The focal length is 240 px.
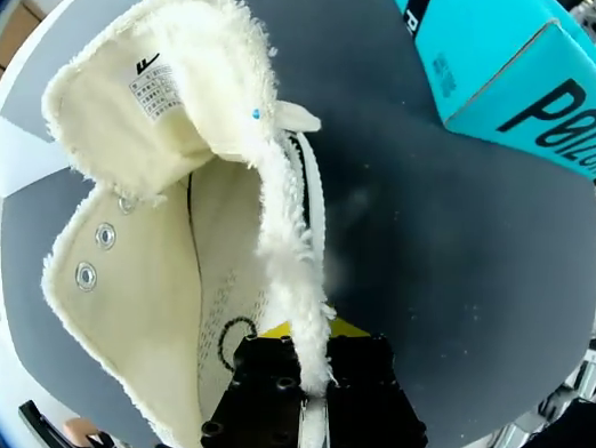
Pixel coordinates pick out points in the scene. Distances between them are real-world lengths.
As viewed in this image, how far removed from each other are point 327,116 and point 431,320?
0.190m

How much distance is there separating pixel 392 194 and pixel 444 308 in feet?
0.345

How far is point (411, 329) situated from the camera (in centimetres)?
16.4

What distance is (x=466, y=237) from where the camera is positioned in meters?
0.171

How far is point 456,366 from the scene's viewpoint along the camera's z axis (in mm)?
157

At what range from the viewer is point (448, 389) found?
0.154 metres

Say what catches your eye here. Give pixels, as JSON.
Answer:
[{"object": "shoe", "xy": [178, 230]}, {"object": "tongue", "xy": [137, 93]}]

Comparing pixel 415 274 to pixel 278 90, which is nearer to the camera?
pixel 415 274

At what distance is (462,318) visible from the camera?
0.534ft

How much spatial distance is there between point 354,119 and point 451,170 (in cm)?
9.7

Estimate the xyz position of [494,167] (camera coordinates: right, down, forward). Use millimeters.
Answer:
(196, -58, 178)

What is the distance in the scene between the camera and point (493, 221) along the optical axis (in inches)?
6.77

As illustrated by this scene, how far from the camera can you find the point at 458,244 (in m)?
0.171

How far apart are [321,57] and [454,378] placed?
1.100ft

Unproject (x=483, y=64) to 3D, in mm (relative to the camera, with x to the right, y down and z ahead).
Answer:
(129, -116, 105)

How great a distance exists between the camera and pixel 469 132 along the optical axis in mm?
173
